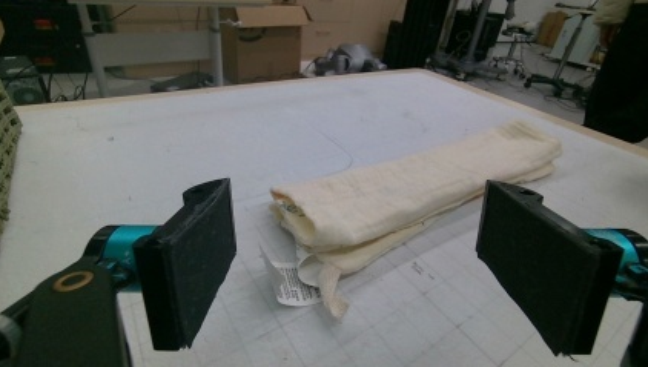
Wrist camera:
Prompt: I need to know if the cloth at pixel (413, 189) is closer than 10 cm to the camera. Answer in JSON.
Response: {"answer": false}

Prompt: depth of pixel (495, 142)
Use cm. No need to be exact. Answer in JSON.
Response: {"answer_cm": 34}

Prompt: What distance is pixel (467, 195) from the camera at? Use cm. No need to be exact. Answer in JSON.
Response: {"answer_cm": 25}

Prompt: I want to know how far the white care label at pixel (290, 283) is from the camera. Use cm. No need to be exact. Answer in JSON.
Response: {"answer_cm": 19}

Prompt: Distance of the white care label at pixel (290, 283) relative to pixel (231, 63)? Use cm. No need to be exact. Answer in JSON.
Response: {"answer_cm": 248}

Prompt: Give an estimate of the distance between the cloth at pixel (413, 189) and pixel (215, 151). Use cm. No need to be exact. Answer in JSON.
Response: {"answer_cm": 18}

Prompt: From where the camera stands, is pixel (579, 155) or pixel (231, 63) closer? Answer in JSON.
Response: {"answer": "pixel (579, 155)"}

